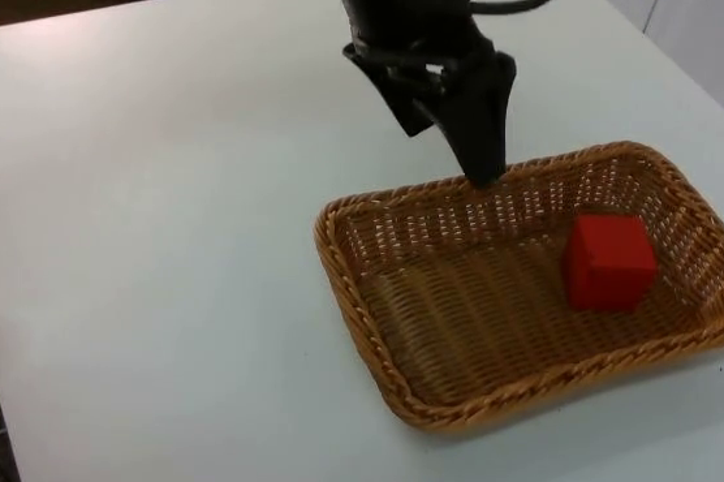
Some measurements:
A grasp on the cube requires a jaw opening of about 7 cm.
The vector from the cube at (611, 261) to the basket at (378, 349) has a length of 18 cm.
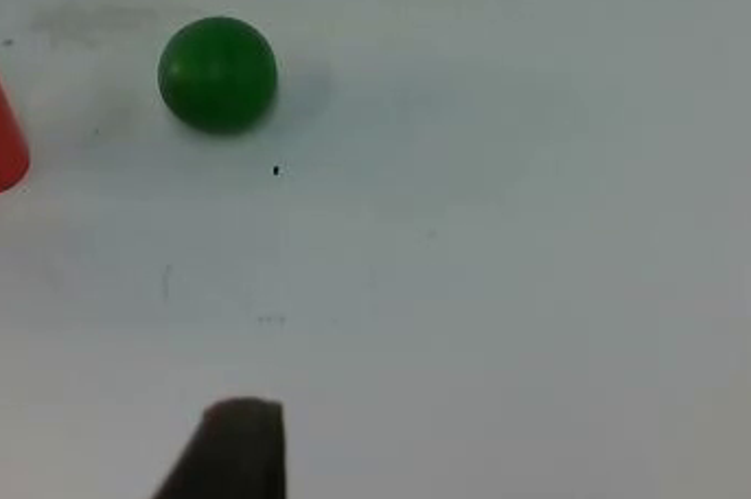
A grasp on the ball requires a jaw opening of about 4 cm.
